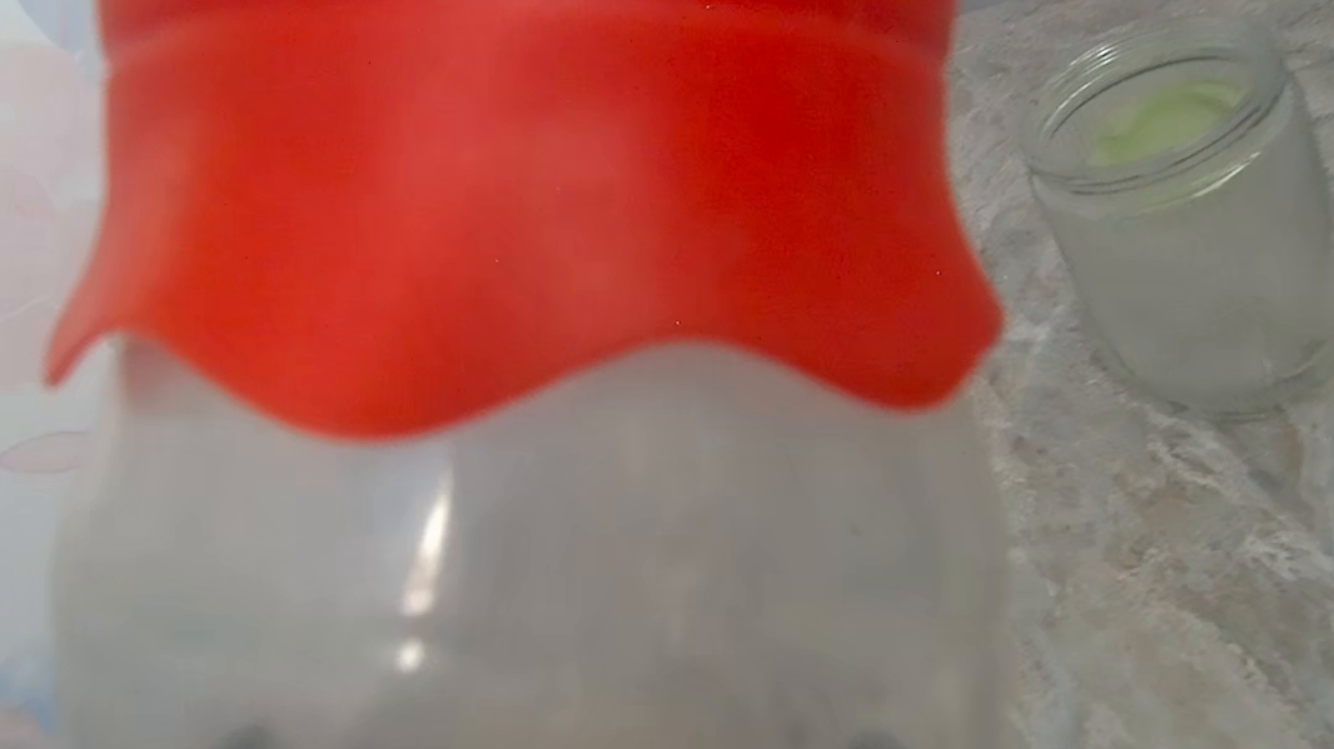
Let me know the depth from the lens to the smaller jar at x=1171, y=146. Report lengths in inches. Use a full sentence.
The camera is separated from the smaller jar at x=1171, y=146 by 11.1 inches.
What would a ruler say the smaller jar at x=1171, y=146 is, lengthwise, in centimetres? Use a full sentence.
End to end, the smaller jar at x=1171, y=146 spans about 14.7 centimetres.
